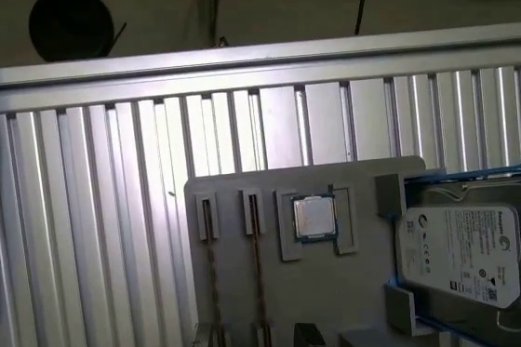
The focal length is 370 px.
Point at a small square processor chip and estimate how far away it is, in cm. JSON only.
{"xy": [313, 218], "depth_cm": 29.6}
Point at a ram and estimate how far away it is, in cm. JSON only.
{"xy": [258, 275], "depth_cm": 30.4}
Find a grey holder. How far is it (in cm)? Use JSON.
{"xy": [344, 293], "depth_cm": 31.1}
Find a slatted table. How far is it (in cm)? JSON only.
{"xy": [94, 229], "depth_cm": 30.4}
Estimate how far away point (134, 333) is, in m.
0.308
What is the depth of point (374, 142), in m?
0.315
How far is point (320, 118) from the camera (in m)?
0.312
